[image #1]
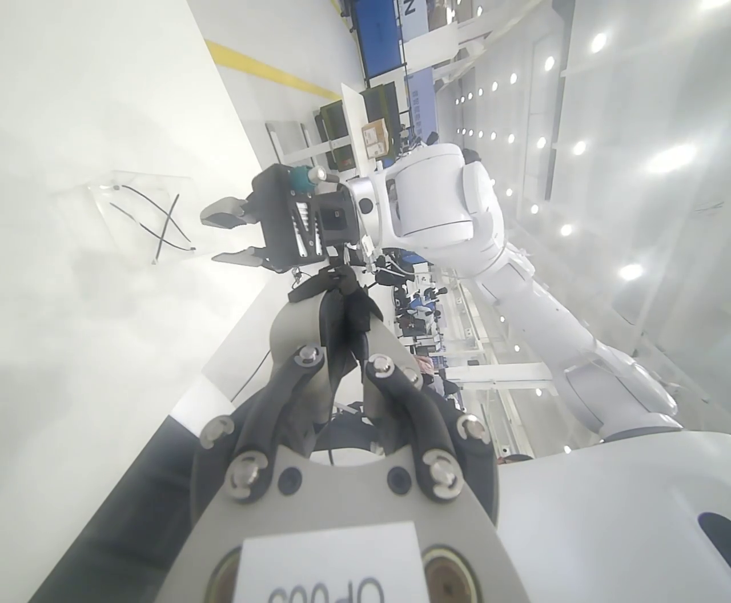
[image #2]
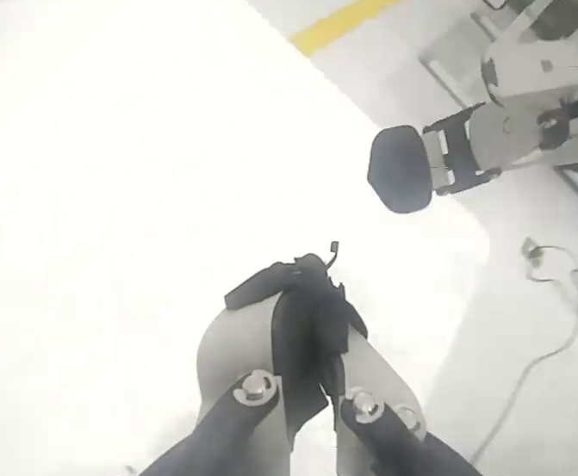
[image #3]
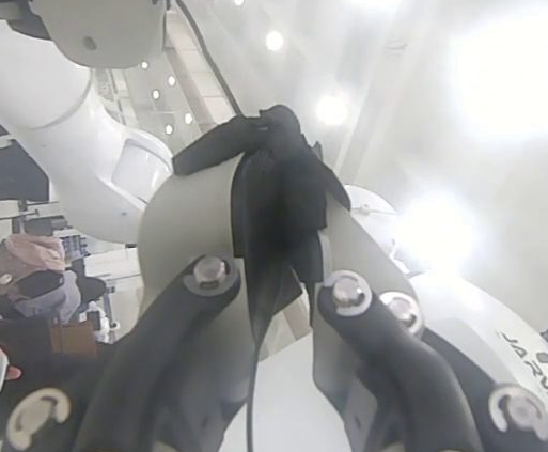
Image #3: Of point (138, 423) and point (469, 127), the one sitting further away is point (469, 127).
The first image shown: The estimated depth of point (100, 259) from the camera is 0.8 ft.
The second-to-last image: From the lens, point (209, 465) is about 0.2 ft away.
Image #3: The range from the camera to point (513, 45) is 12.3 ft.
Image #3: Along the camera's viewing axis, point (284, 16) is 19.1 ft out.
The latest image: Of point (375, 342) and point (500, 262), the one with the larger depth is point (500, 262).
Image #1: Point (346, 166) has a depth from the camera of 9.8 ft.
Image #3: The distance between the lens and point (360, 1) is 15.7 ft.
